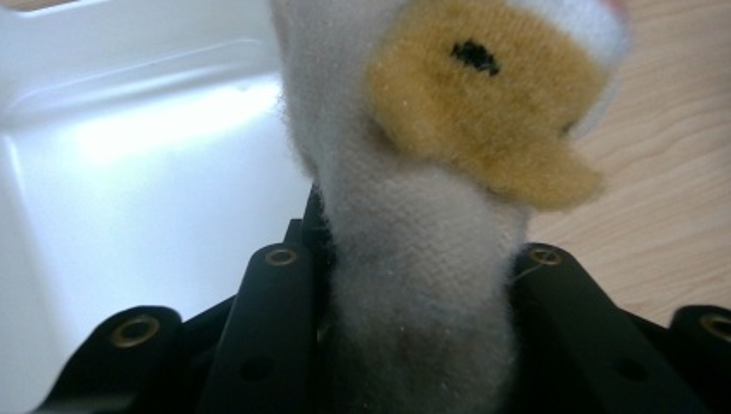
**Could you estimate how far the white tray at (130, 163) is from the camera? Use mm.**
~231 mm

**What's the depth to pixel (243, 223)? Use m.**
~0.240 m

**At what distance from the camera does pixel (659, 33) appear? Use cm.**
~31.1 cm

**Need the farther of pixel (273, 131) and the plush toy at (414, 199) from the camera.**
Pixel (273, 131)

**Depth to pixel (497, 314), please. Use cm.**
~7.0 cm

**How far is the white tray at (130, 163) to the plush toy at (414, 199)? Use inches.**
~9.0 in

